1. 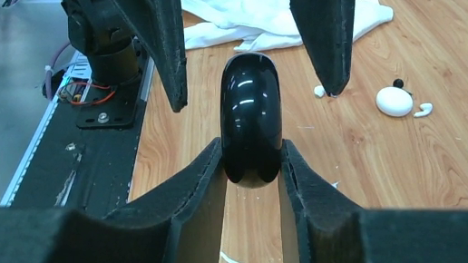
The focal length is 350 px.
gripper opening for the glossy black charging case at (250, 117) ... 2.0 centimeters
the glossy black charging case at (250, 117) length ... 4.5 centimeters
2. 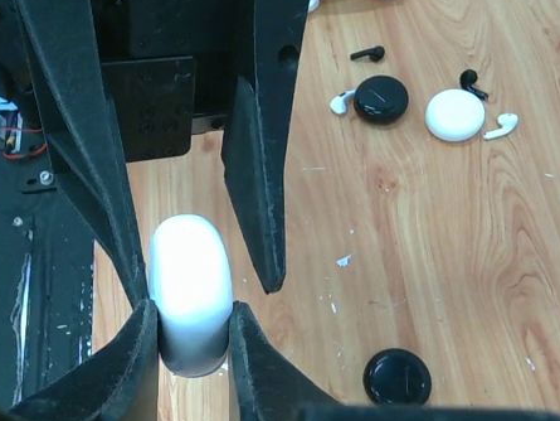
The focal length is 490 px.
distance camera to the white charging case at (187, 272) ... 13.2 centimeters
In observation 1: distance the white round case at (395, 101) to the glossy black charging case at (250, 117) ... 40.8 centimeters
